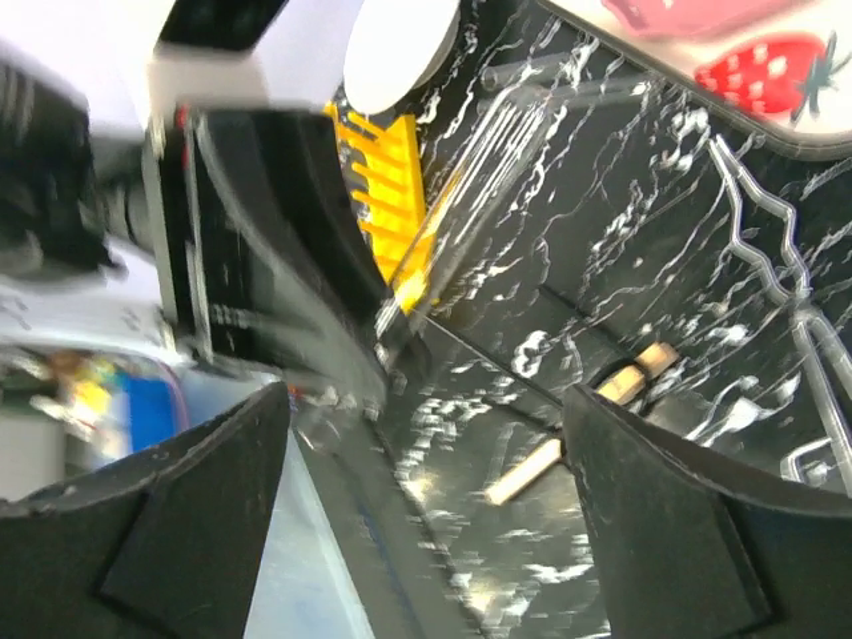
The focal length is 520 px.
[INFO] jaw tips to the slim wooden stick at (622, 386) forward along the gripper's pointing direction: 108 millimeters
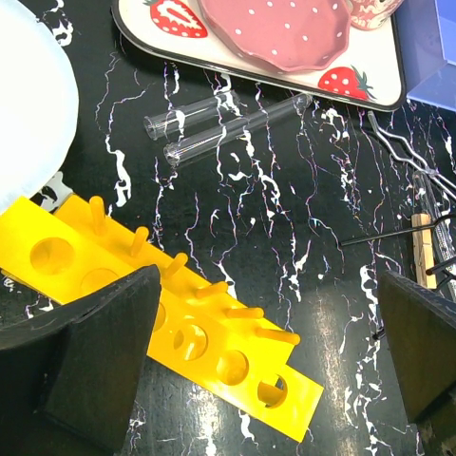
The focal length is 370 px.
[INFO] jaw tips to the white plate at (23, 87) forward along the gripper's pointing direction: 186 millimeters
